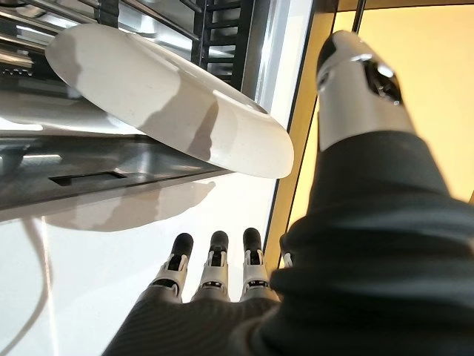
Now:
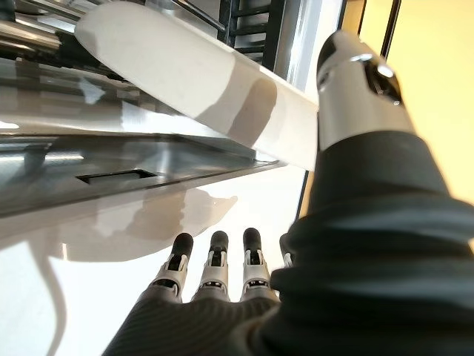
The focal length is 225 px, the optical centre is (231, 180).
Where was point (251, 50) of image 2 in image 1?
[223, 60]
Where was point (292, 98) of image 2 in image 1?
[238, 112]
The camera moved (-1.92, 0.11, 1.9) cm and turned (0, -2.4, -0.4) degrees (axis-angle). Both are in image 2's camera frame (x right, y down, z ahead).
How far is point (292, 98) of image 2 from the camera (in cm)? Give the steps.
Same point in image 1: (238, 112)
Lens distortion: small
Without the rotation = (238, 112) rotated by (0, 2.4, 0.4) degrees = (248, 112)
Disparity in x = 248 - 292 = -44 px
Pixels from centre = 248 - 231 = 17 px
Depth = (focal length · move right - pixels from centre · move ahead) / disparity = (225 · (-1.92) - 17 · 1.9) / (-44) = (-432 - 32.3) / (-44) = -464.3 / (-44) = 10.6 cm
